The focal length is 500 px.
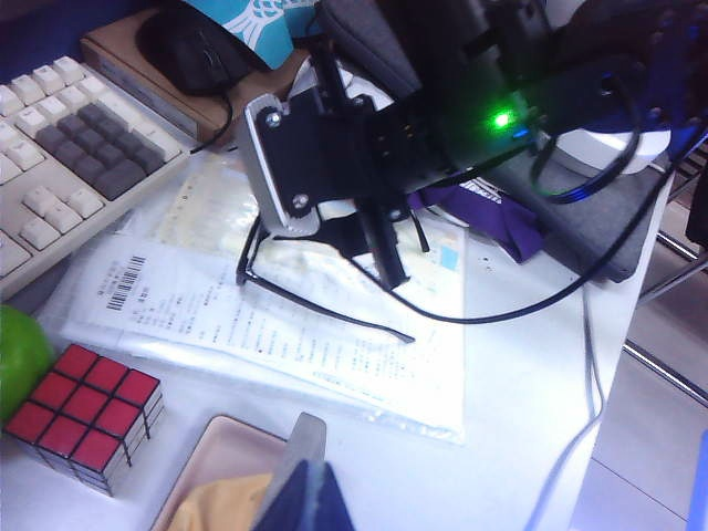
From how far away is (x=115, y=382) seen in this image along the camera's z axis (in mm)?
290

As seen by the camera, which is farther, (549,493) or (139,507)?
(549,493)

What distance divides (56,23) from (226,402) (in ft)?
1.23

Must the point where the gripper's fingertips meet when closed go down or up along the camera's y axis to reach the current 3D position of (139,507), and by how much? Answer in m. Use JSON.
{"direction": "down", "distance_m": 0.109}

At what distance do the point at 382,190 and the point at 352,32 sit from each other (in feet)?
0.91

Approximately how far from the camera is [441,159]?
0.25 meters

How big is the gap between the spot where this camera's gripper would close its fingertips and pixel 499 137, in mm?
186

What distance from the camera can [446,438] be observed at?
38.1cm

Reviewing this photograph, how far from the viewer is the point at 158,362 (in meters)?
0.36

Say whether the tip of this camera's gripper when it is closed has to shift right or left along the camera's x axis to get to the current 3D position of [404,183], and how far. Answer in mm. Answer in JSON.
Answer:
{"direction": "right", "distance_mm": 31}

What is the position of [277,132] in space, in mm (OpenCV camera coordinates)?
(-45, -70, 260)

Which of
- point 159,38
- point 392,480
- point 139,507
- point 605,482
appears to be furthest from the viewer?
point 605,482

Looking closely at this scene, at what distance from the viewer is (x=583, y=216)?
0.50 meters

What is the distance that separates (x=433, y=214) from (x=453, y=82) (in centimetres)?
27.7

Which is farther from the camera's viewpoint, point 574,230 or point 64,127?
point 574,230

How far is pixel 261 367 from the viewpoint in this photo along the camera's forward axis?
1.212 ft

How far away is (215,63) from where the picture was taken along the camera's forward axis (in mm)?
472

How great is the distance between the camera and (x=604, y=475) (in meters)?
1.14

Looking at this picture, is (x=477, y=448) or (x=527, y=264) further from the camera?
(x=527, y=264)

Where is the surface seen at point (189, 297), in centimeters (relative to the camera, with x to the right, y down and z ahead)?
(-13.3, 2.3, 38.3)

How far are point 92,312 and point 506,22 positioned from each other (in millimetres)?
323

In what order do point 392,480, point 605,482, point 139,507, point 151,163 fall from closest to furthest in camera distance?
1. point 139,507
2. point 392,480
3. point 151,163
4. point 605,482

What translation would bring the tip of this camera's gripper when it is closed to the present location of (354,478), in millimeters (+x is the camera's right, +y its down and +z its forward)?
(3, 109, 255)

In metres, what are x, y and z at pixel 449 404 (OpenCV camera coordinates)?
(0.067, 0.108, 0.394)

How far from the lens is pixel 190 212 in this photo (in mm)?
427

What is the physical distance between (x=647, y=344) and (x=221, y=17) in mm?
1363

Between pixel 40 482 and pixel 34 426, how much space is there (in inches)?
2.30
